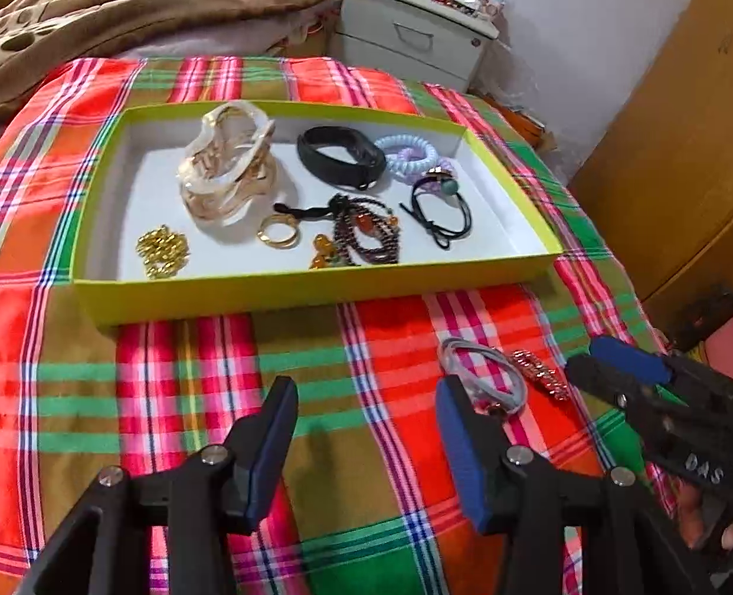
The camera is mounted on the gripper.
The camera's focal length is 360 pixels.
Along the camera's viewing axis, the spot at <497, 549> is 130 mm out.
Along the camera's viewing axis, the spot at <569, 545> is 139 mm out.
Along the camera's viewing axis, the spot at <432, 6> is 667 mm out.
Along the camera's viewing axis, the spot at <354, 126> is 260 mm out.
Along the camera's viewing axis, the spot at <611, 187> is 1016 mm out.
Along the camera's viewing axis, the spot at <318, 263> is 185 mm out.
